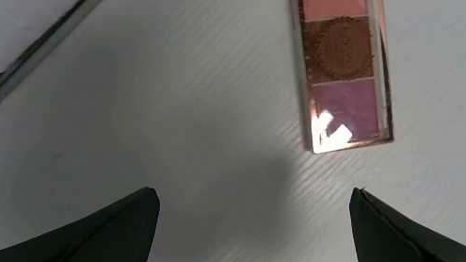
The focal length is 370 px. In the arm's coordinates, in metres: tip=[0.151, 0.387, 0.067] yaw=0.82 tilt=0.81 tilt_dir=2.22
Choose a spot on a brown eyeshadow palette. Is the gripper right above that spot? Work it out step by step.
Brown eyeshadow palette: at (338, 0)
Spot straight below the gripper: (240, 178)
Error right in the image ~ 0.049 m
Error up in the image ~ 0.092 m
Image right, in the arm's axes = (cos(yaw), sin(yaw)) = (cos(0.82), sin(0.82)) = (0.682, 0.731)
Image up, in the arm's axes = (-sin(yaw), cos(yaw)) = (-0.731, 0.682)
Move = error right * image right + error up * image up = 0.049 * (0.682, 0.731) + 0.092 * (-0.731, 0.682) = (-0.034, 0.099) m
New position = tip + move = (0.151, 0.387) + (-0.034, 0.099) = (0.117, 0.486) m
Distance to move = sqrt((-0.034)**2 + 0.099**2) = 0.105 m
Lined up (within 0.02 m)? 0.105 >= 0.02, so no
